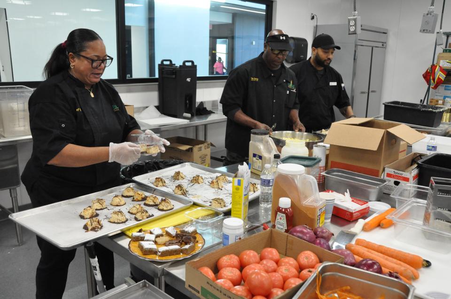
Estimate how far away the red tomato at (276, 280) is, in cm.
109.3
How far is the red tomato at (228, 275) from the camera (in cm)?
111.7
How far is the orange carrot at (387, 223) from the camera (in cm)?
161.2
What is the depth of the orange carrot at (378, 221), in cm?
161.5
